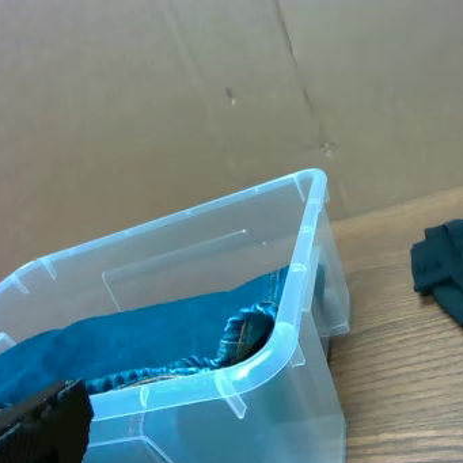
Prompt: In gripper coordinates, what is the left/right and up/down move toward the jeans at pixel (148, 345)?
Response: left 13.7 cm, down 18.6 cm

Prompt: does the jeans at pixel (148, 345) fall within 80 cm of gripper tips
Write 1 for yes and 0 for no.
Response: 1

